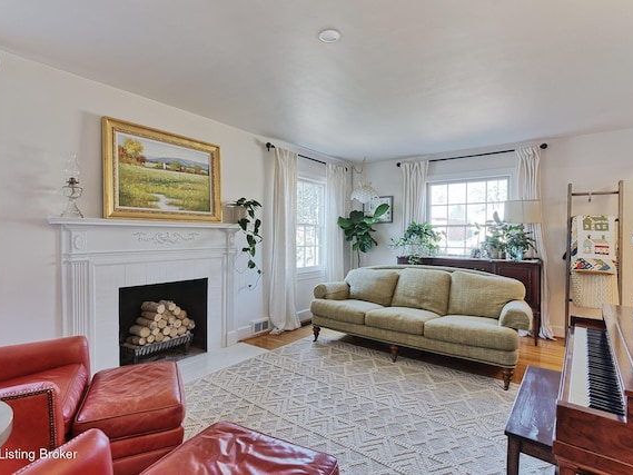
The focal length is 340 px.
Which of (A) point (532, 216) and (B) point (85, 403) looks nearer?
(B) point (85, 403)

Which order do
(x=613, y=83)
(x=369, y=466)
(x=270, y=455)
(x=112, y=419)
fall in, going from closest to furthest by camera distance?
(x=270, y=455)
(x=112, y=419)
(x=369, y=466)
(x=613, y=83)

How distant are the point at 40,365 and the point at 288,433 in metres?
1.51

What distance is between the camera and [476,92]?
9.64 ft

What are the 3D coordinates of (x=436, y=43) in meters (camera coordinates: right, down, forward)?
(0.76, -1.24, 2.18)

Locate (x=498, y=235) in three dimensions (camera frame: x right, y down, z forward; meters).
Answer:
(2.35, -0.03, 4.42)

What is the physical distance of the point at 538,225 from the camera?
171 inches

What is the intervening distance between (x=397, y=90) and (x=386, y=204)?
9.31ft

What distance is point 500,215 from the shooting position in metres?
4.66

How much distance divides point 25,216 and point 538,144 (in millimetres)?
5442

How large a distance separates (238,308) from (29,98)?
2.73m

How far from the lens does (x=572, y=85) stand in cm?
277

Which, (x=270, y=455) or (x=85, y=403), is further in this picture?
(x=85, y=403)

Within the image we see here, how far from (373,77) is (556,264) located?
11.4 feet

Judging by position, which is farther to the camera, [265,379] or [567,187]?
[567,187]

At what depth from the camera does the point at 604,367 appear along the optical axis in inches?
56.5

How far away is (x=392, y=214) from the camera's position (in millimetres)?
5615

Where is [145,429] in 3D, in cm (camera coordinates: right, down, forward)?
(-81, 91, 159)

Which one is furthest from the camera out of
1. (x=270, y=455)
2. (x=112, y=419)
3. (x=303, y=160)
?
(x=303, y=160)

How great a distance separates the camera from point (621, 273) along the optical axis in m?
3.95

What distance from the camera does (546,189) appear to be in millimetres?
4391

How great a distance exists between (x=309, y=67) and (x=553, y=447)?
2.49 meters

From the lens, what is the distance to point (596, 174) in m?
4.14
